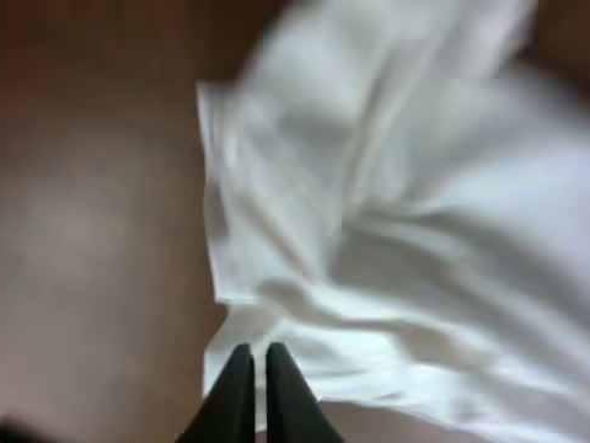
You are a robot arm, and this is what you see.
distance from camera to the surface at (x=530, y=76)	16.3 centimetres
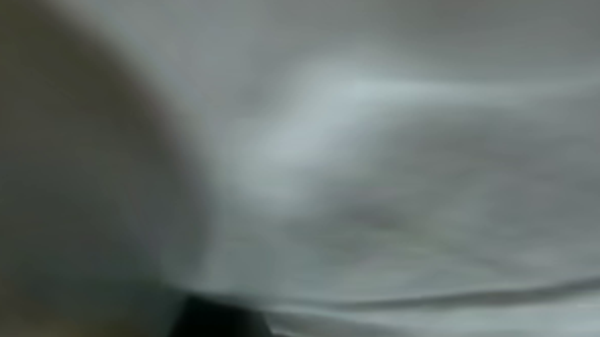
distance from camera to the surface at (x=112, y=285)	10.7 centimetres
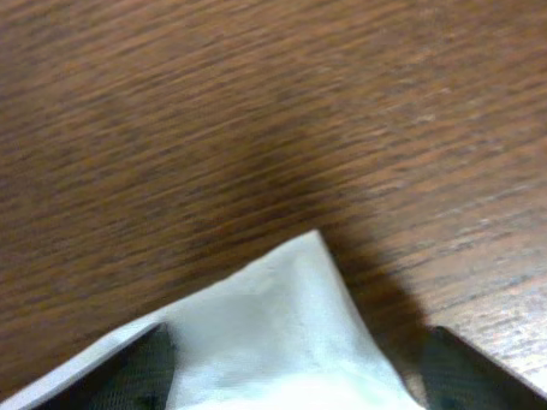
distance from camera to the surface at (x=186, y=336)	10.0 centimetres
